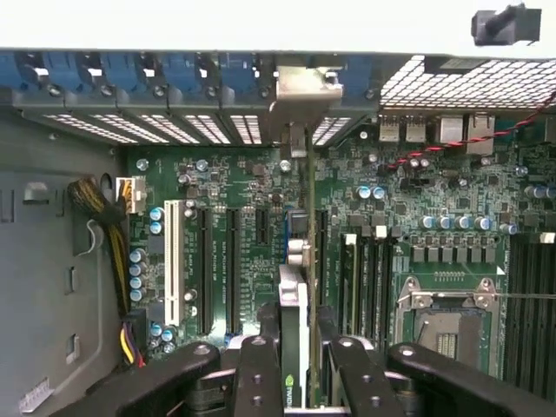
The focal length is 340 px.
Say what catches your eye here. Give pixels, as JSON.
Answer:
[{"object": "gpu", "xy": [310, 228]}]

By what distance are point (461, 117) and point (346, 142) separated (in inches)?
2.90

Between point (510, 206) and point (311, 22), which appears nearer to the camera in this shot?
point (311, 22)

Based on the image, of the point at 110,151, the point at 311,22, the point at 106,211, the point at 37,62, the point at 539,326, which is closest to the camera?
the point at 311,22

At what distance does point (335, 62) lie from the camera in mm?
116

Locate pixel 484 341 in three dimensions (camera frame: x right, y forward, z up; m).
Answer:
(0.153, 0.249, -0.095)

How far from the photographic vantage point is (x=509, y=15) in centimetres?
8.9

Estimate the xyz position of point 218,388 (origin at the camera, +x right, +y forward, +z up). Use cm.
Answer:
(-1.6, 9.5, -4.9)

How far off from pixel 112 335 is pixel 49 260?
8.8 centimetres

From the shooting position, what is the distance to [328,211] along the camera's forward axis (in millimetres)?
243

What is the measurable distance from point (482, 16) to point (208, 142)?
16.4 cm

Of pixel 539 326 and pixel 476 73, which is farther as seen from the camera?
pixel 539 326

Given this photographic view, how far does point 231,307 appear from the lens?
0.240 meters

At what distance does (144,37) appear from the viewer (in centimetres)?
9.0

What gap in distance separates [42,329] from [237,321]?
0.387 ft

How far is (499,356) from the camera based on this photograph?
25.0cm

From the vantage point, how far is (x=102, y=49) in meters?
0.091

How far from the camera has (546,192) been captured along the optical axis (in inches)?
9.40
